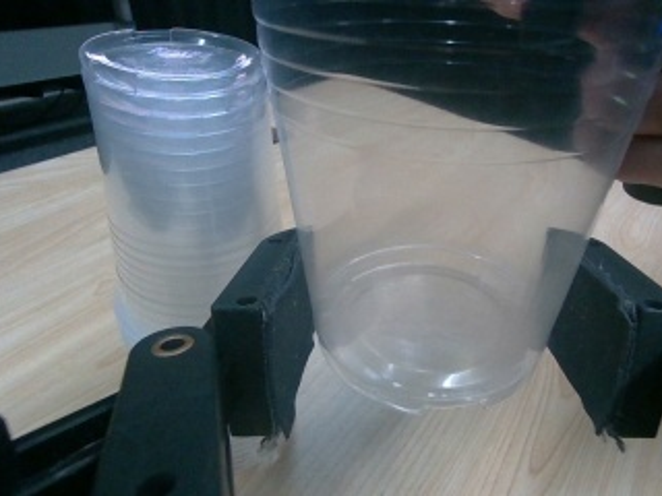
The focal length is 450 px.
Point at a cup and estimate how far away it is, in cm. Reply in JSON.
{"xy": [174, 81], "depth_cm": 11.5}
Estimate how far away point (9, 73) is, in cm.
130.8
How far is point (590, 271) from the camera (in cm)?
8.5
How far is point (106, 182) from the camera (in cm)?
14.0
